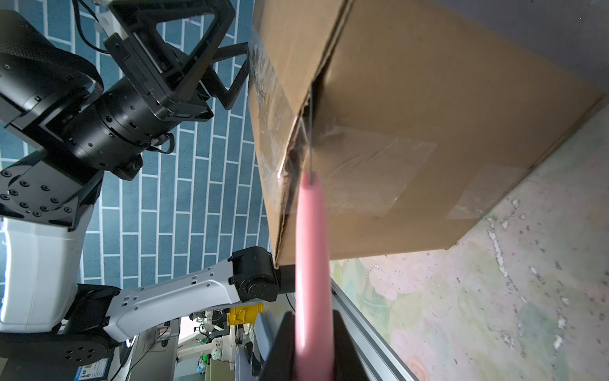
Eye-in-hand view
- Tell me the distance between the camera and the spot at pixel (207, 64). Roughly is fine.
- 17 cm
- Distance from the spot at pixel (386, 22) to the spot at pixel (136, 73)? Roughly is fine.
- 18 cm
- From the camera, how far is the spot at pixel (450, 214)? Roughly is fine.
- 16 cm
